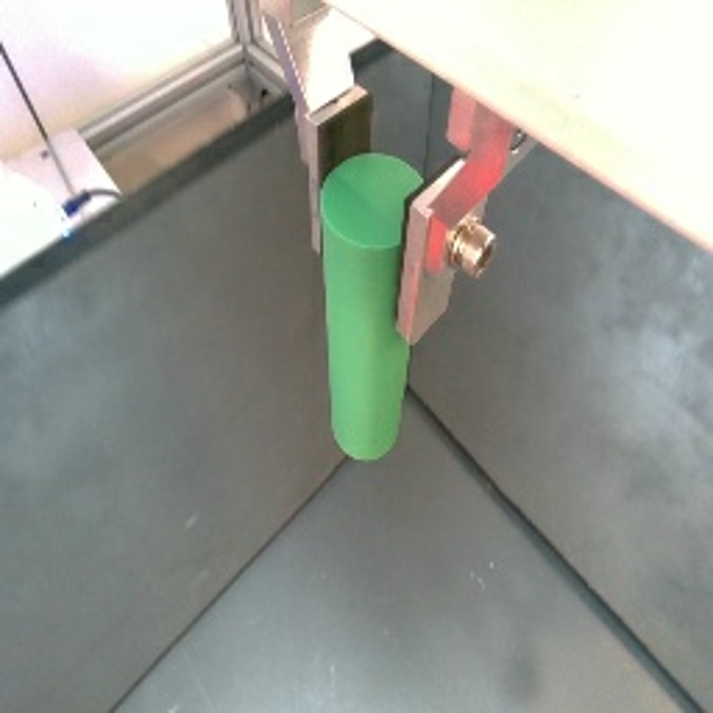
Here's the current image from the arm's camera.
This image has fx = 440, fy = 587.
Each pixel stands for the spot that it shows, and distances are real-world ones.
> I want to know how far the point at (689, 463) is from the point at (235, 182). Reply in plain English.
From the point at (689, 463) to the point at (235, 182) it is 35.5 centimeters.
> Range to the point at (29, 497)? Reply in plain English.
The distance between the lens and the point at (29, 497) is 27.4 centimeters.
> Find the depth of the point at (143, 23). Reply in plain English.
The point at (143, 23) is at a depth of 71.4 centimeters.
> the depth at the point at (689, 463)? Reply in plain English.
The point at (689, 463) appears at a camera distance of 29.8 centimeters.
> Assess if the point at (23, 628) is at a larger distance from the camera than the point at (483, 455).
No
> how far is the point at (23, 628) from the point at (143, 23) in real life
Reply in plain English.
The distance from the point at (143, 23) to the point at (23, 628) is 71.2 centimeters.
